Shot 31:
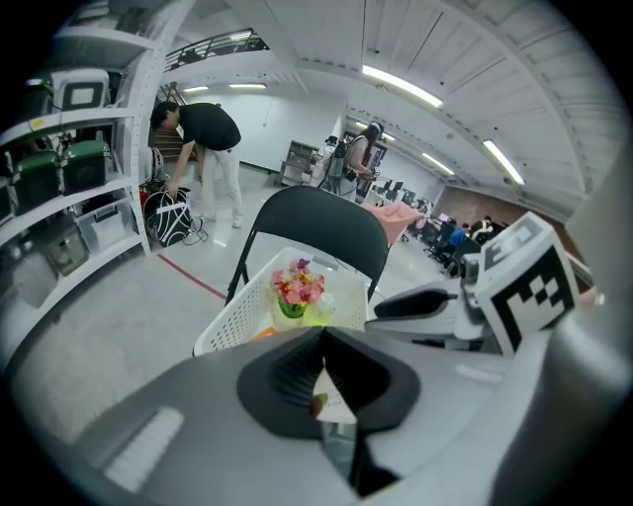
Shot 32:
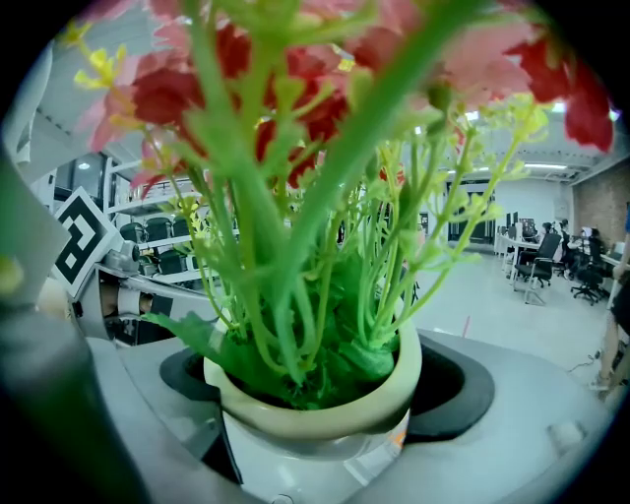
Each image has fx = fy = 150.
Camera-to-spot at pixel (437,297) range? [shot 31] About 13.9 cm
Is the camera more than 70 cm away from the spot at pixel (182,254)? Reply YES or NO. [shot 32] YES
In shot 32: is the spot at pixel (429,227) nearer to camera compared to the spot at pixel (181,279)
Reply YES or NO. NO
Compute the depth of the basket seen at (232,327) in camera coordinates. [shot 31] About 24.1 cm
